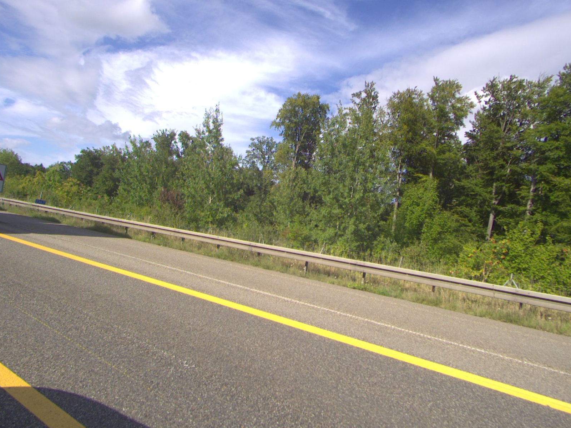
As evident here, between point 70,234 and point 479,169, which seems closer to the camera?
point 70,234

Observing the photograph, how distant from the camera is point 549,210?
128 feet

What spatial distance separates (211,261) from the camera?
1153 cm

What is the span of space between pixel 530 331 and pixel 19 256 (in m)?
11.2

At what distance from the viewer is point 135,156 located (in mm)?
36633

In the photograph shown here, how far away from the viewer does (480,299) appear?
905 cm

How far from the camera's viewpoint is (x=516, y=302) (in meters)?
8.82

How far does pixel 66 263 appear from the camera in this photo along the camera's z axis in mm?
7923

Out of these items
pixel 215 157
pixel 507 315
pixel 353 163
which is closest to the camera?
pixel 507 315

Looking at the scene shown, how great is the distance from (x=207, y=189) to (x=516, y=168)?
1521 inches

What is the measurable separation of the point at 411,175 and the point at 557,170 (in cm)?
2178

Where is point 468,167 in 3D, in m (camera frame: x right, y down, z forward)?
(25.60, -6.22, 49.17)

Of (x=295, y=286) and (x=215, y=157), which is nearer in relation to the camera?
(x=295, y=286)

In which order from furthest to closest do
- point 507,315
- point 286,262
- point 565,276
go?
point 565,276
point 286,262
point 507,315

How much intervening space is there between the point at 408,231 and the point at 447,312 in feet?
74.4

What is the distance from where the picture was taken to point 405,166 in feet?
184

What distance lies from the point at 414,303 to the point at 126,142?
35350 mm

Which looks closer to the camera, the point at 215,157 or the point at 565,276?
the point at 565,276

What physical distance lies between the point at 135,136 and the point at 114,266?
32658 millimetres

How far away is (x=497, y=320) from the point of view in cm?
784

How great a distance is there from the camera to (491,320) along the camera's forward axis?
7773 mm

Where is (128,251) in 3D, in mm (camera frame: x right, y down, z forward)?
(-4983, 1143, 11224)

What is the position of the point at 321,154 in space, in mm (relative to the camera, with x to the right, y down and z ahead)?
(2348, -3708, 22778)
